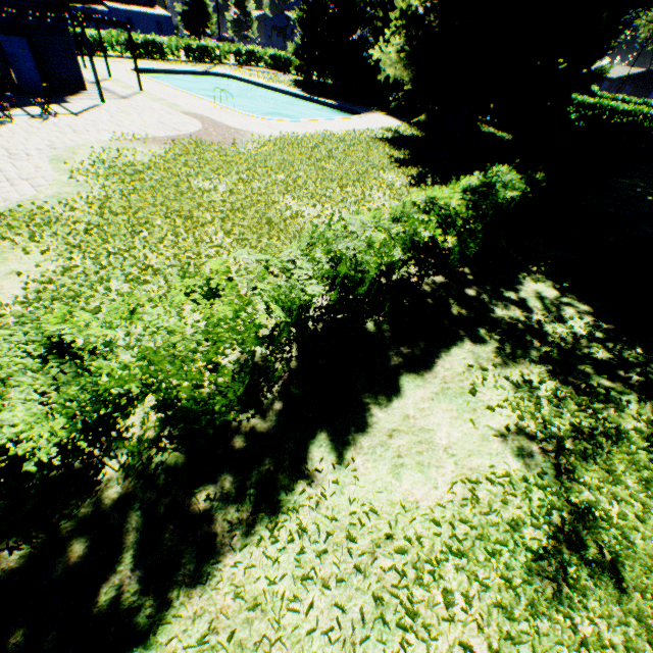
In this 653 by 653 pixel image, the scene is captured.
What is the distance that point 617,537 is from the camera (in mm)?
3250

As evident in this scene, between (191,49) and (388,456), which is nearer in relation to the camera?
(388,456)

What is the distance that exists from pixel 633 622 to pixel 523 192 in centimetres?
855

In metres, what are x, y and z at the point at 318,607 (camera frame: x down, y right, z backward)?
(2.41, -0.07, -2.80)

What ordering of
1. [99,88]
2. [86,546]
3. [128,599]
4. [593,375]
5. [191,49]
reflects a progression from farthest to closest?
1. [191,49]
2. [99,88]
3. [593,375]
4. [86,546]
5. [128,599]

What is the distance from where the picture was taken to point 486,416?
15.1 ft

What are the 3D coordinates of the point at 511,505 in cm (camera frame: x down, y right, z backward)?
(197, 203, -359)

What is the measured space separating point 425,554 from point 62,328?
3.86 metres

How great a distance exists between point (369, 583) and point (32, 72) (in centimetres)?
2541

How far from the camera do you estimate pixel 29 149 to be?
1084 centimetres

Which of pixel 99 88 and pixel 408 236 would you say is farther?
pixel 99 88

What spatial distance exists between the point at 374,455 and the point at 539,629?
1.98 metres

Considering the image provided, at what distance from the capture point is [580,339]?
623 cm

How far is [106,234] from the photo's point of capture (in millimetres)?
7348

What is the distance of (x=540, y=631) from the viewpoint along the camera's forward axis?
2.72 m

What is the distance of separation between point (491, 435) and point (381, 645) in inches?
107

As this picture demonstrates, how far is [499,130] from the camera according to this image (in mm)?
25438

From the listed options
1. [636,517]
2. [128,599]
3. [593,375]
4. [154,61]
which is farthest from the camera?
[154,61]

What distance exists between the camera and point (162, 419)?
3.03 metres

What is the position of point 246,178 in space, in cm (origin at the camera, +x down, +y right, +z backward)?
(-510, -275, -1121)

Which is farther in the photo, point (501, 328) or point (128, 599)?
point (501, 328)

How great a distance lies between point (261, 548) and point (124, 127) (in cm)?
1743

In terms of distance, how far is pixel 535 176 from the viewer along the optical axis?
9.35 meters
